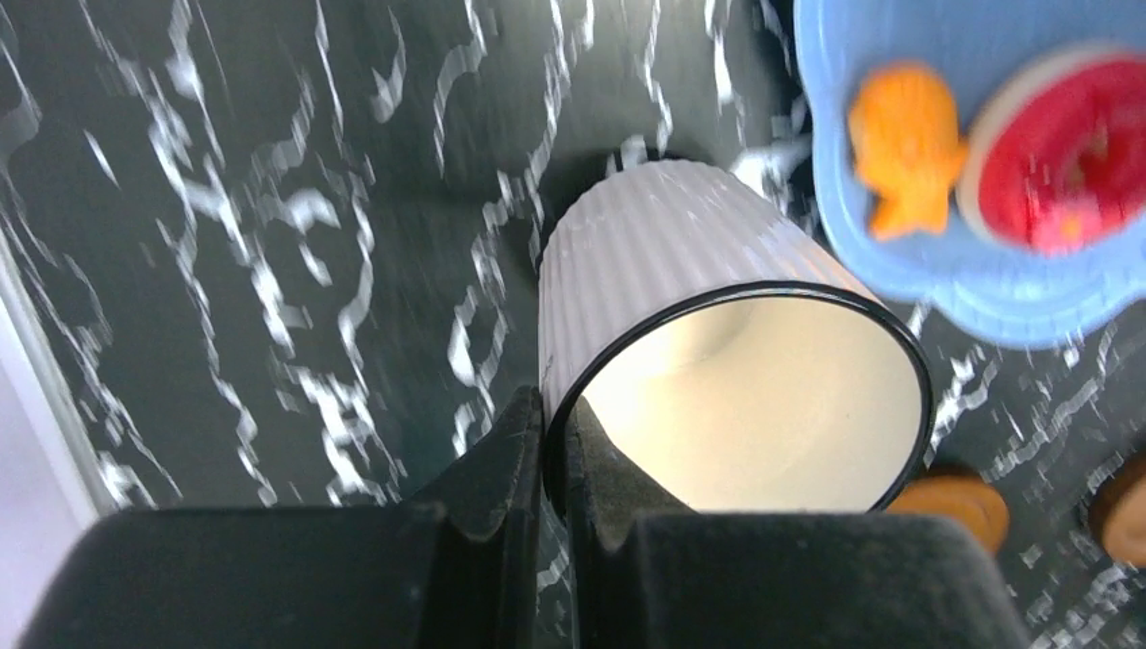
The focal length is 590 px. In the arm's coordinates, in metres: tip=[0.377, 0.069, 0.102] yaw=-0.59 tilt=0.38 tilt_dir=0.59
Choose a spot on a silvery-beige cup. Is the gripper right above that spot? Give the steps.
Silvery-beige cup: at (746, 371)
Where the gripper would land: (523, 269)
Offset right in the picture ≈ 0.062 m
Offset up in the picture ≈ -0.010 m
Picture right, in the arm's axes = (cos(yaw), sin(yaw)) = (cos(-0.59), sin(-0.59)) = (0.831, -0.556)
Picture up, in the arm's axes = (-sin(yaw), cos(yaw)) = (0.556, 0.831)
Move = offset right × picture right + offset up × picture up = 0.062 × (0.831, -0.556) + (-0.010) × (0.556, 0.831) = (0.046, -0.043) m
Target = tip + move = (0.377, 0.069) + (0.046, -0.043) = (0.423, 0.026) m
Distance to move = √(0.046² + (-0.043)²) = 0.063 m
Lined up (within 0.02 m)? 0.063 ≥ 0.02, so no
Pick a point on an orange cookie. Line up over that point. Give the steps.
Orange cookie: at (957, 496)
Where the gripper would land: (523, 269)
Offset right in the picture ≈ 0.223 m
Offset up in the picture ≈ -0.139 m
Picture right, in the arm's axes = (cos(yaw), sin(yaw)) = (cos(-0.59), sin(-0.59)) = (0.831, -0.556)
Picture up, in the arm's axes = (-sin(yaw), cos(yaw)) = (0.556, 0.831)
Move = offset right × picture right + offset up × picture up = 0.223 × (0.831, -0.556) + (-0.139) × (0.556, 0.831) = (0.108, -0.239) m
Target = tip + move = (0.377, 0.069) + (0.108, -0.239) = (0.485, -0.170) m
Distance to move = √(0.108² + (-0.239)²) = 0.262 m
Lined up to begin with (within 0.02 m)? 0.262 ≥ 0.02, so no
